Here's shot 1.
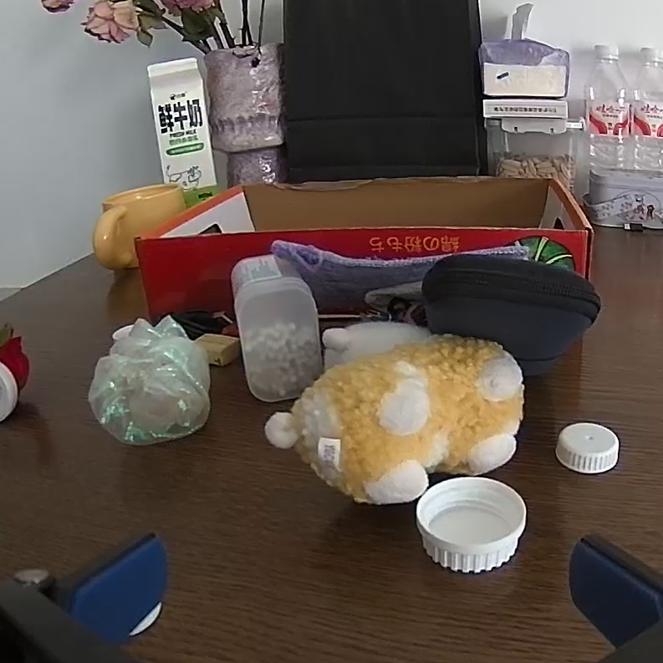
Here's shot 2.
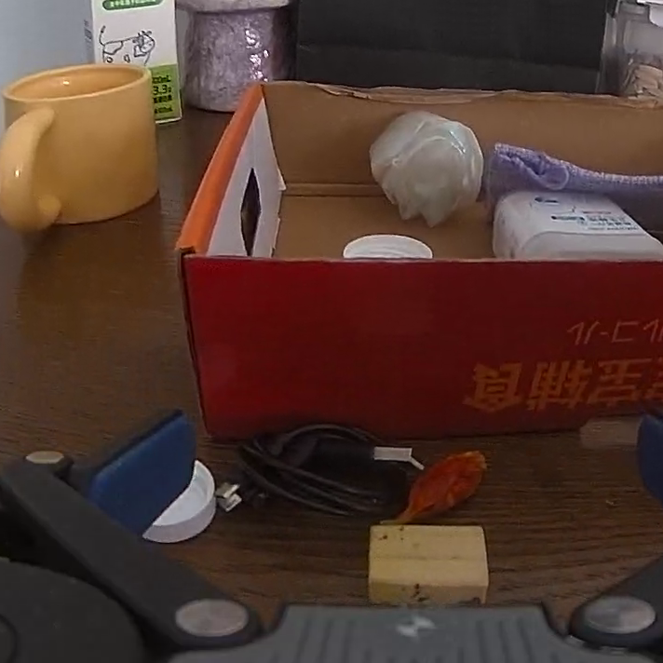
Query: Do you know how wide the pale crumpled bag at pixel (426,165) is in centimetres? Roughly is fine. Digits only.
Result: 6
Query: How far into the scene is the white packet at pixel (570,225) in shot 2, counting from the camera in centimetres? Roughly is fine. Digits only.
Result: 29
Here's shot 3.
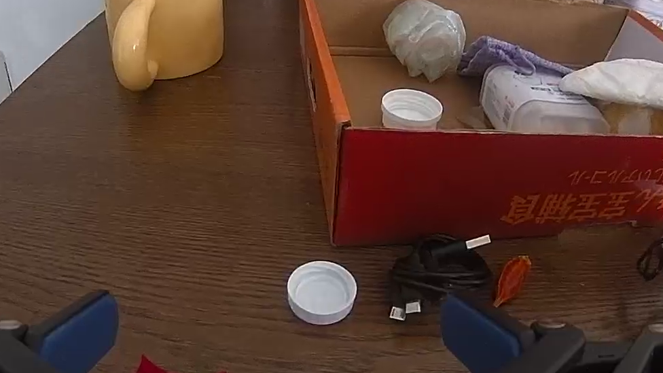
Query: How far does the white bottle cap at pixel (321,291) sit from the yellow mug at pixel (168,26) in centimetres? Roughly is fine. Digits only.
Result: 24
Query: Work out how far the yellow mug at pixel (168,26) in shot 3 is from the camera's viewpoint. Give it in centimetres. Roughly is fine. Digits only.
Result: 36
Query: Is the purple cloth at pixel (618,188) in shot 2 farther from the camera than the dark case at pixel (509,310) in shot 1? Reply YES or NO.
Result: YES
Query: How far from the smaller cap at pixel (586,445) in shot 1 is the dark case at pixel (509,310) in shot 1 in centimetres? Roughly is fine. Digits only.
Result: 8
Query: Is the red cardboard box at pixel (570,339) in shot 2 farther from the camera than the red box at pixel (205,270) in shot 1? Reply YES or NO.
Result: NO
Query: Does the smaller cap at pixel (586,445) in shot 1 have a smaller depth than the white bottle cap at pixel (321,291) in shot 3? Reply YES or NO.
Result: NO
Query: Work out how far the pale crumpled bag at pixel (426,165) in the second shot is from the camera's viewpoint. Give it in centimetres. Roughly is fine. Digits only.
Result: 36
